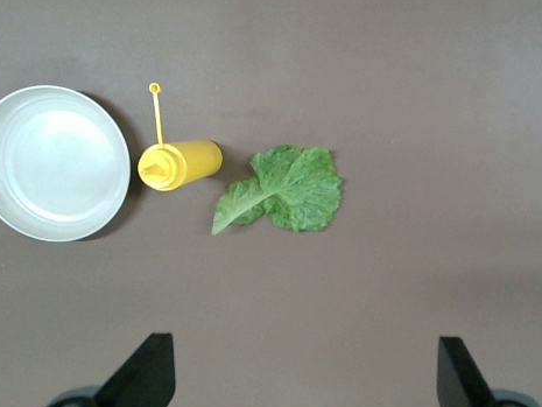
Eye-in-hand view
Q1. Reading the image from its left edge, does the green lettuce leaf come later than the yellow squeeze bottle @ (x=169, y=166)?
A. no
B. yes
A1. B. yes

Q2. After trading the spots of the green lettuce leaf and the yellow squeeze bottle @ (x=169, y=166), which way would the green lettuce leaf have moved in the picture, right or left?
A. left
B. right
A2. A. left

